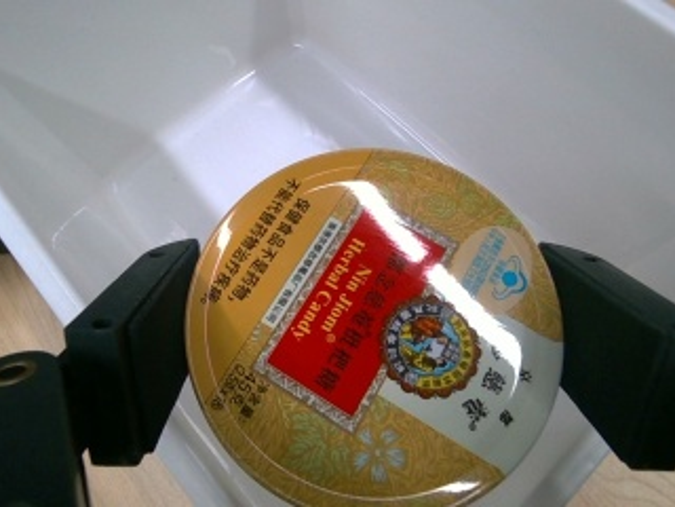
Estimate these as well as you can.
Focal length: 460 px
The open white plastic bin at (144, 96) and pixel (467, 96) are 6 inches apart.
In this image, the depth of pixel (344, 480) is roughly 3 inches.
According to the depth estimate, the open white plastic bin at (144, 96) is 9 inches from the camera.
